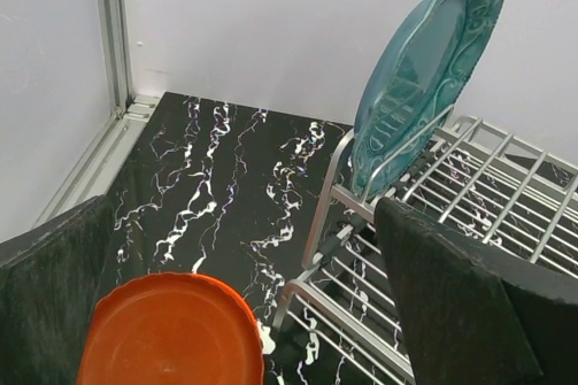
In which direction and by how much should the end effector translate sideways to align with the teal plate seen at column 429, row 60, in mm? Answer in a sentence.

Taken left-right from the claw, the teal plate seen at column 429, row 60 is located 144 mm right.

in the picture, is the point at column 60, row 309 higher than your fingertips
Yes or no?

No.

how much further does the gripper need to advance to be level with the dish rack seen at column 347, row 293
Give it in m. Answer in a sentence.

The gripper's remaining advance to be level with the dish rack seen at column 347, row 293 is 0.133 m.

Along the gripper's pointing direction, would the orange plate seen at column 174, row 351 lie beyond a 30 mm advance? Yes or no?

Yes.

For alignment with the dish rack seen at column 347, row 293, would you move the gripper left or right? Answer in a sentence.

Horizontally, the dish rack seen at column 347, row 293 is offset from the gripper to the right.

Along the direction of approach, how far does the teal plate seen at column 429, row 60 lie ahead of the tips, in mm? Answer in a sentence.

Measured along the approach axis, the fingertips are short of the teal plate seen at column 429, row 60 by 213 mm.

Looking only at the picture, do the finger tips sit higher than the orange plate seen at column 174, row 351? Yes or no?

Yes.

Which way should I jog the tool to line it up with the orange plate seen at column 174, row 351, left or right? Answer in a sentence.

To line up with the orange plate seen at column 174, row 351, the gripper must shift left.

